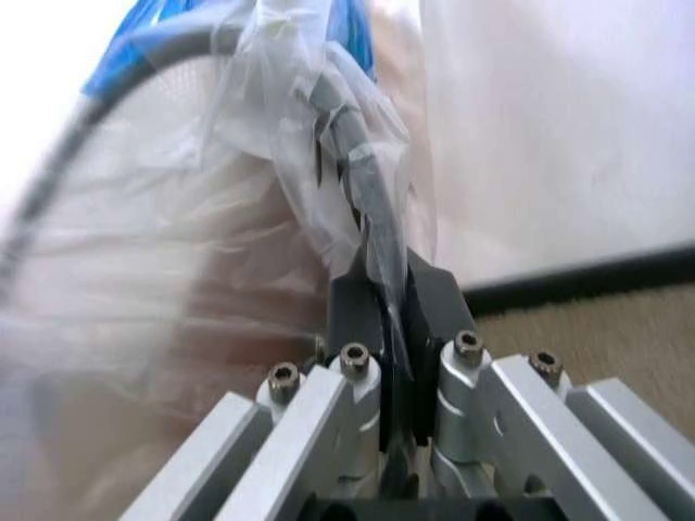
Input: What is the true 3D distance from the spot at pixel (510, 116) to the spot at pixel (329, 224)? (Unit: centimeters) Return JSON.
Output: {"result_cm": 35.6}
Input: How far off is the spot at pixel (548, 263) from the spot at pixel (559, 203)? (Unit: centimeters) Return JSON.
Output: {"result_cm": 7.3}
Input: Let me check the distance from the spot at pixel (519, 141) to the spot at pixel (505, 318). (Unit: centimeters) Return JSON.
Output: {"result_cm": 21.0}
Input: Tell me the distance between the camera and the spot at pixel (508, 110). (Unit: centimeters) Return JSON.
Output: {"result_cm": 39.1}
